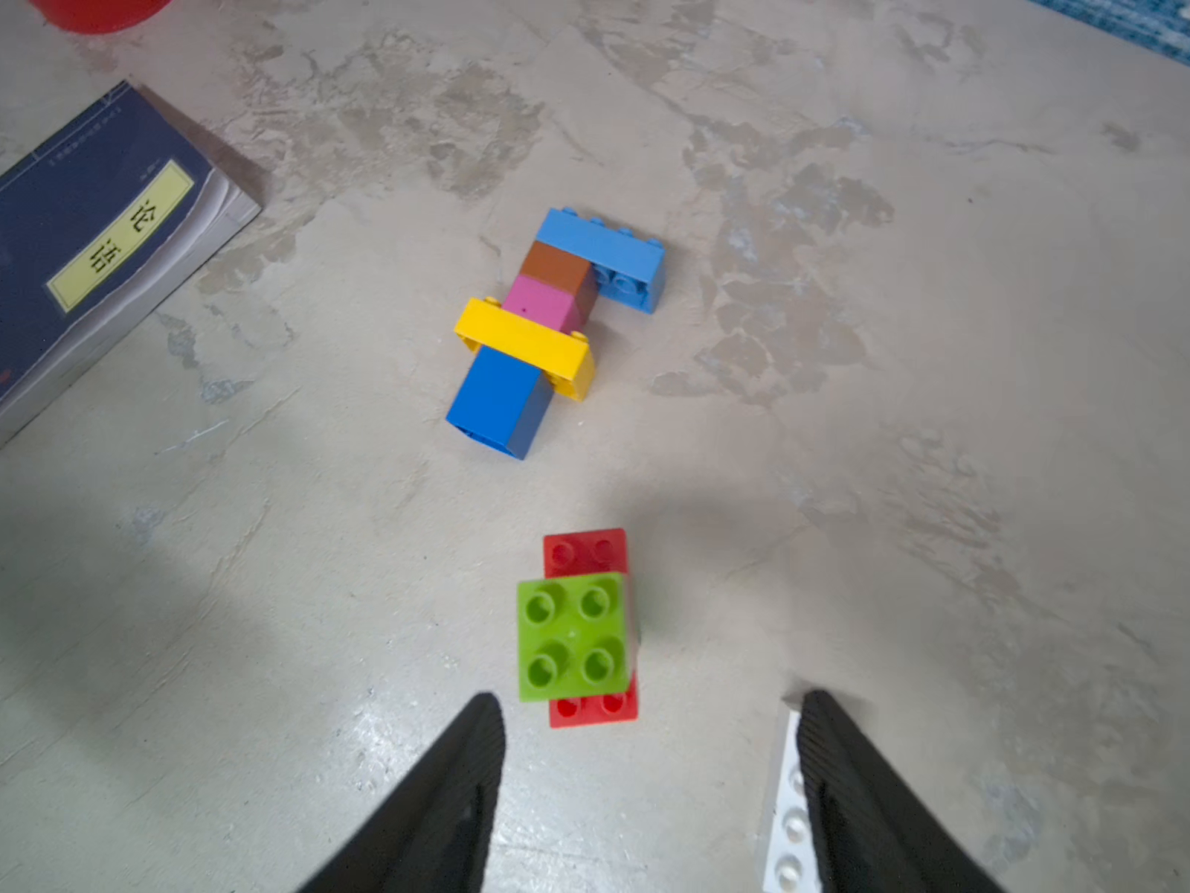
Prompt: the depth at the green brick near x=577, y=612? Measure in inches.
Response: 6.0 in.

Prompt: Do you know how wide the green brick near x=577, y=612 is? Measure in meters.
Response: 0.034 m.

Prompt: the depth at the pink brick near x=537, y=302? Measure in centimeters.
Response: 25.0 cm.

